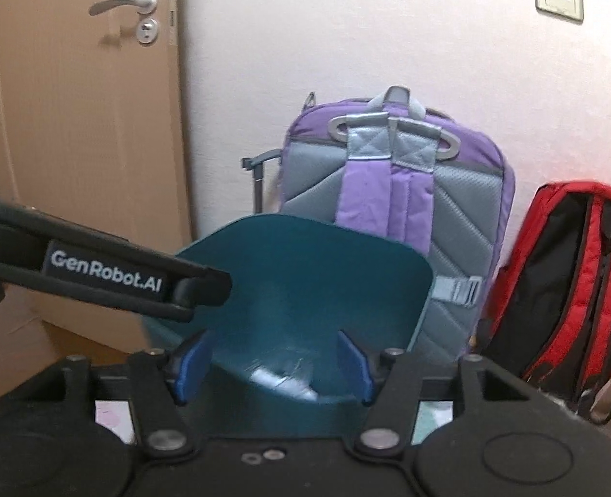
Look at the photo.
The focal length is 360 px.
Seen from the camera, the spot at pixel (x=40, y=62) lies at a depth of 25.3 in.
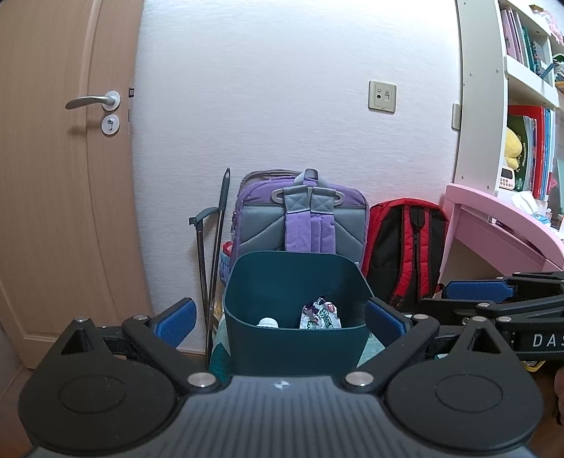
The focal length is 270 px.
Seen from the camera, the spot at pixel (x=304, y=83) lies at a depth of 26.0 in.
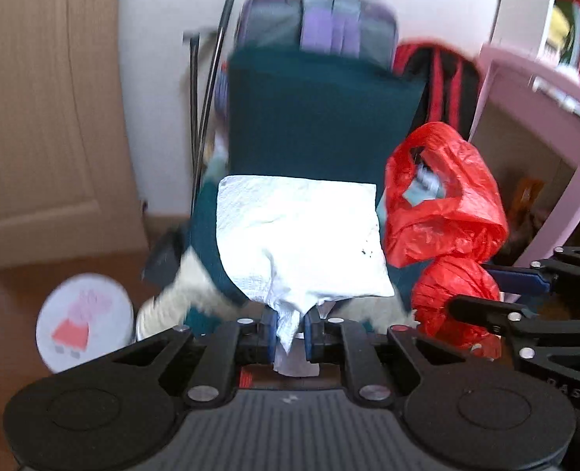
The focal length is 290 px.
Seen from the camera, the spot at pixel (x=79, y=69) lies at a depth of 18.9 in.
